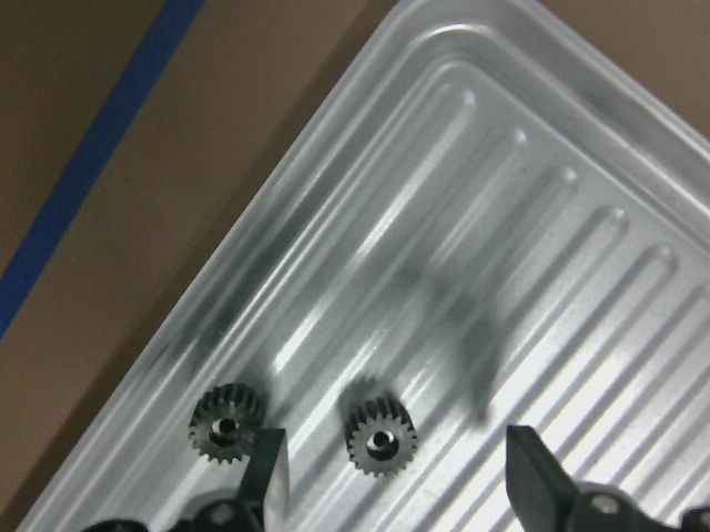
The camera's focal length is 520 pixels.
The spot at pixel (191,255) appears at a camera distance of 161 millimeters.
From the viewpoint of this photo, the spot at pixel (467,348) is 163 millimeters away.
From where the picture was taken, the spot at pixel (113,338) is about 164 millimeters away.
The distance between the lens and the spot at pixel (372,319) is 162 millimeters.
